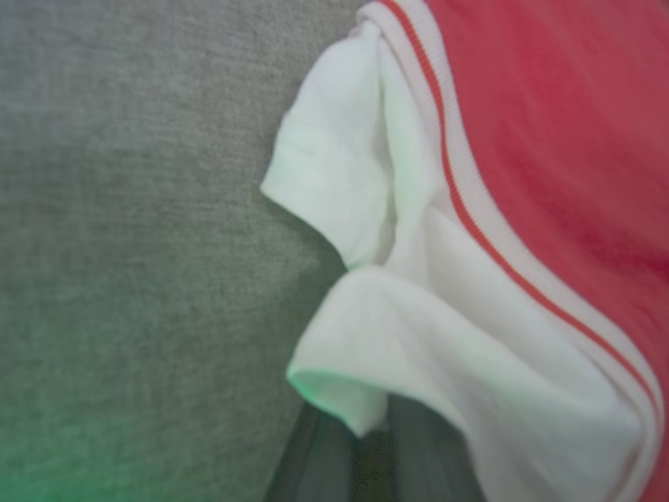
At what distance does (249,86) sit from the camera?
3.07 inches

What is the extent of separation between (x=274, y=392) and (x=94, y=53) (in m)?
0.077

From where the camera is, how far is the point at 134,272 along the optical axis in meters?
0.065

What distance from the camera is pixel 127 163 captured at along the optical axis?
69mm

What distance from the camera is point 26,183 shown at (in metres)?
0.064

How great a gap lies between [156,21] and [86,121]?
2.8 cm

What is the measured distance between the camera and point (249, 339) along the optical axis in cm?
6.8

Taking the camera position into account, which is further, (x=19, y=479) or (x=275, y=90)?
(x=275, y=90)

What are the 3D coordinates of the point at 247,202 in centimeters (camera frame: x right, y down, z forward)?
(-1.8, -1.0, 7.3)

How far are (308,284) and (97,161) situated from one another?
0.046m

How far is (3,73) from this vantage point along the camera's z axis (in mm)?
67

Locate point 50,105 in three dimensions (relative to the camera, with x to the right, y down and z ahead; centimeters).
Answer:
(-5.4, -2.7, 6.8)

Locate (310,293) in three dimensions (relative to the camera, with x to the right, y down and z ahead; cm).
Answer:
(-0.5, 0.9, 7.5)

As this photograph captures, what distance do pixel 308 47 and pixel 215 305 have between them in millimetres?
66

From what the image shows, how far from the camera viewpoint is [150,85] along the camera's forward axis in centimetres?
7.3

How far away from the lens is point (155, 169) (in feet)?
0.228

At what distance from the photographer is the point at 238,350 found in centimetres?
6.7

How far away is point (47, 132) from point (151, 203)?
23 millimetres
